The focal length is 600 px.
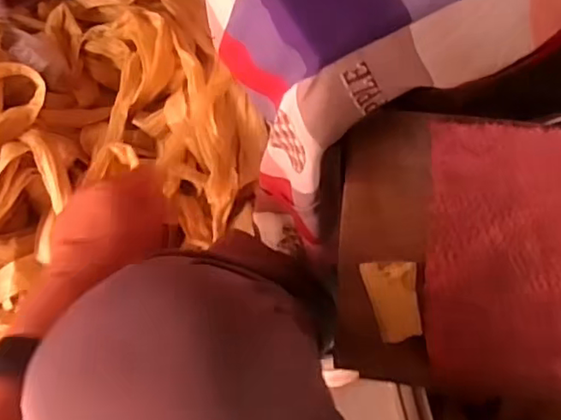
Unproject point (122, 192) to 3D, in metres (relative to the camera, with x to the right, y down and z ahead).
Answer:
(-0.116, -0.017, 0.457)

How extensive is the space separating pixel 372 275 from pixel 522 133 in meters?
0.13

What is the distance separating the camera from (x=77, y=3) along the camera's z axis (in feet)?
2.34

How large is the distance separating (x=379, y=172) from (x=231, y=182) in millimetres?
253

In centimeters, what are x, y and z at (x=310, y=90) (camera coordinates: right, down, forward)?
(1.6, -6.5, 31.4)

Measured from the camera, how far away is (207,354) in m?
0.24

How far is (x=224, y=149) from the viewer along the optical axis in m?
0.61

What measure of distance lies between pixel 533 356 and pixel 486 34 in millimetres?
183

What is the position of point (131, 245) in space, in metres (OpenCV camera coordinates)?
(-0.109, 0.023, 0.464)

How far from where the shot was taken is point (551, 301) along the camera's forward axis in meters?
0.35

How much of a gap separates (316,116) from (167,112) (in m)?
0.33

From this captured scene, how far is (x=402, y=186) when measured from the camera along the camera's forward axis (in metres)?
0.37

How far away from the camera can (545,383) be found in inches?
13.66

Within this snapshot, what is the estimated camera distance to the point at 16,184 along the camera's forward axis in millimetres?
565

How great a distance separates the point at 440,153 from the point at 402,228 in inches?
2.10

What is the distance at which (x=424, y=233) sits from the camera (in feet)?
1.19

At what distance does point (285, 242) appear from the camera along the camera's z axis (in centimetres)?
57.7
